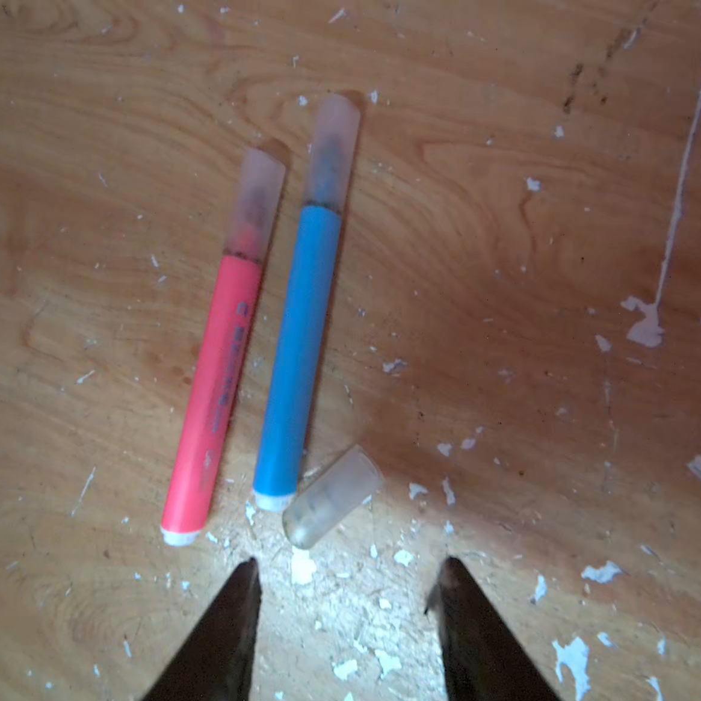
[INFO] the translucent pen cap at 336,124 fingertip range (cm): 13
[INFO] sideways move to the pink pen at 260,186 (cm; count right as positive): -3
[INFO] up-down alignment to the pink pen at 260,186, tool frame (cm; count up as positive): 7
